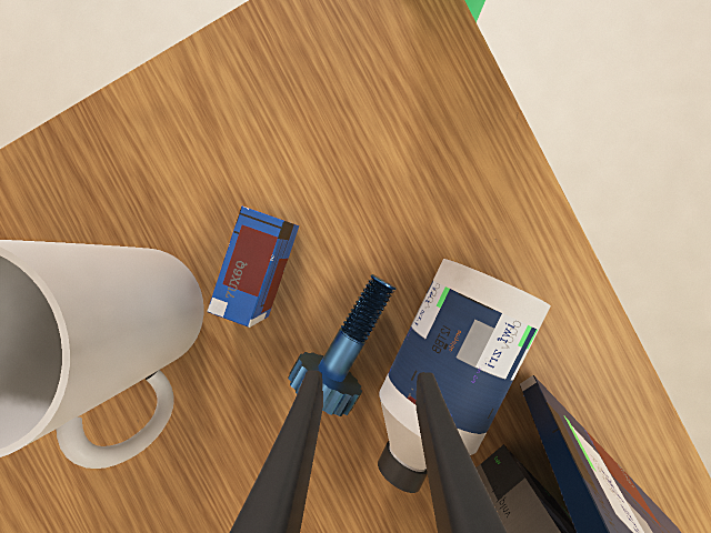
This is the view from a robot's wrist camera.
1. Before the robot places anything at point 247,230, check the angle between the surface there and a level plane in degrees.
around 0 degrees
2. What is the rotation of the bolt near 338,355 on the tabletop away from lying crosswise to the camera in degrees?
around 60 degrees
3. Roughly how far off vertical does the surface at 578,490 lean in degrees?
around 0 degrees
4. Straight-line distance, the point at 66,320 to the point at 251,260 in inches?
around 4 inches
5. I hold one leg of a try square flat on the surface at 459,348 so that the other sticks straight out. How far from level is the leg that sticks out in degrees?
around 71 degrees
